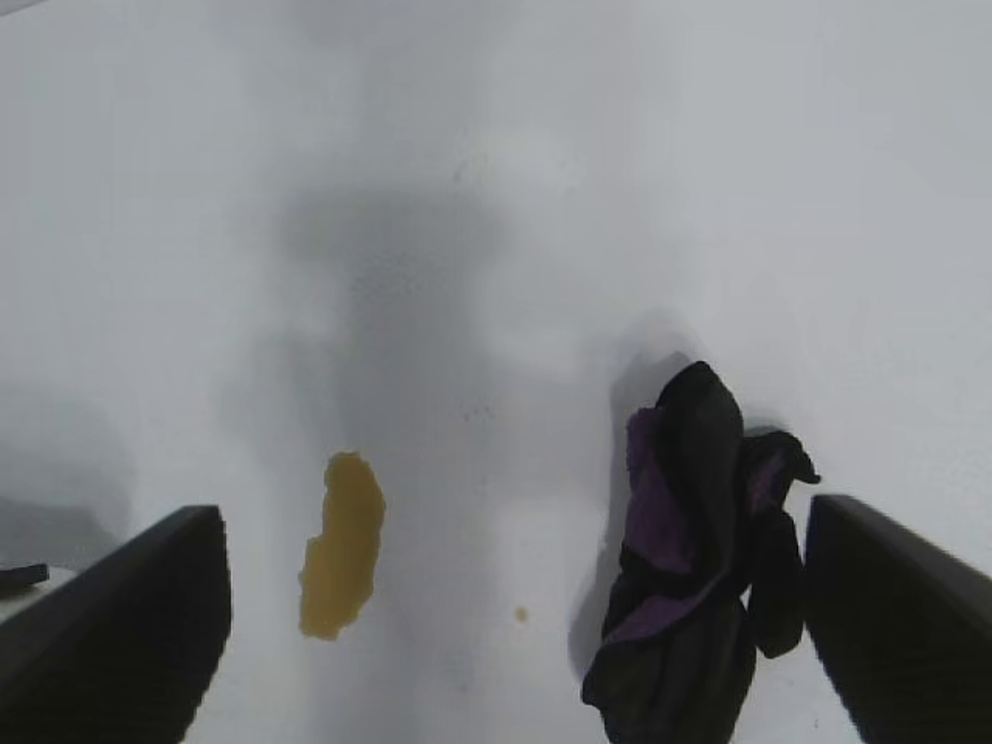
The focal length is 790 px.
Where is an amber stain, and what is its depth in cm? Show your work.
Location: (338, 566)
Endpoints: (327, 639), (356, 452)
Apparent size = √((356 - 327)² + (639 - 452)²) = 189 px
Real size ≈ 7.7 cm
Distance = focal length · real size / apparent size = 790 · 7.7 / 189 = 32.2 cm
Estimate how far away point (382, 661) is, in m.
0.318
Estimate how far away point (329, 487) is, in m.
0.333
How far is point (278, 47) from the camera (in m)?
0.358
